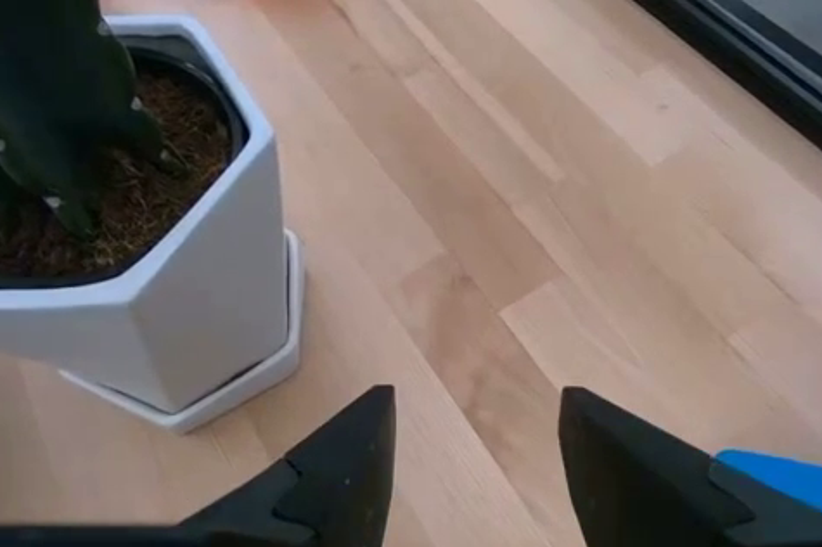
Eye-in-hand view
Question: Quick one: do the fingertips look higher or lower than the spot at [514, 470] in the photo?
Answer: higher

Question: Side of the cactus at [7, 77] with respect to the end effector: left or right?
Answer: left

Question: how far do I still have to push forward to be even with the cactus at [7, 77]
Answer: 56 millimeters

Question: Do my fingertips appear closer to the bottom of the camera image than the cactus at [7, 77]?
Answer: yes

